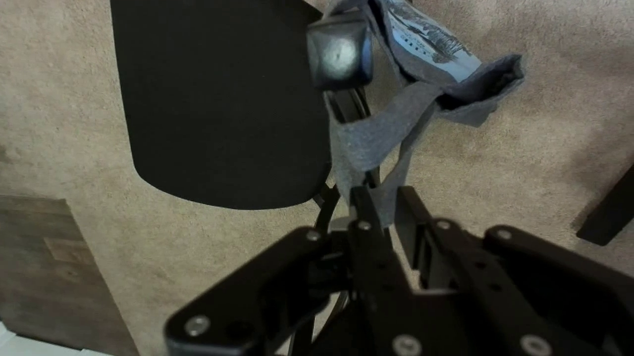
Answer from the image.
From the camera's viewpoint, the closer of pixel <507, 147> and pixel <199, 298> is pixel <199, 298>.
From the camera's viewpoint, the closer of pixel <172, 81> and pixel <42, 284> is pixel <172, 81>.
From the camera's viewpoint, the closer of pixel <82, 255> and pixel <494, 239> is pixel <494, 239>.
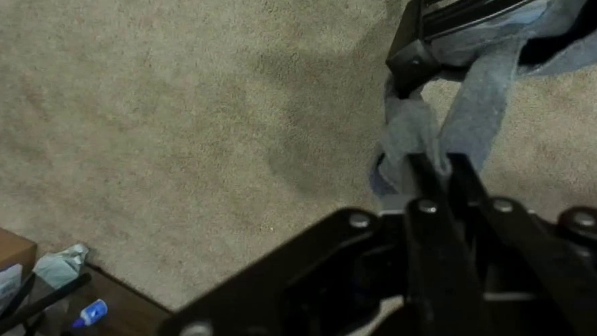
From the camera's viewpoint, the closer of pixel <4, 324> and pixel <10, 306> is pixel <4, 324>.
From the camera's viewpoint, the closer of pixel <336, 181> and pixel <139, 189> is pixel <336, 181>.
